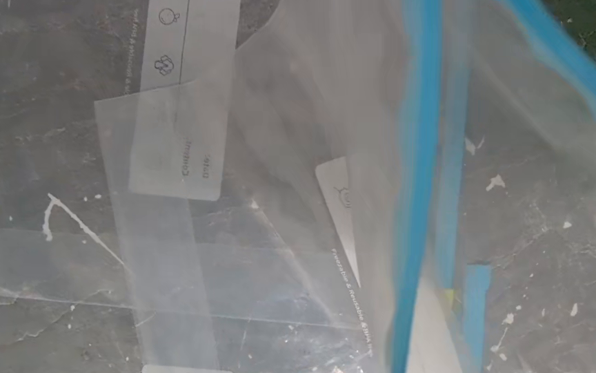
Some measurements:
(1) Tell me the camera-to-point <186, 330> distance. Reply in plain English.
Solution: Point <186, 330> lies at roughly 0.272 m from the camera.
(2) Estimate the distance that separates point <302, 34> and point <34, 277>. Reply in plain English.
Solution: The distance separating point <302, 34> and point <34, 277> is roughly 0.200 m.
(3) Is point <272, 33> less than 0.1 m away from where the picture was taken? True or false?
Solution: False.
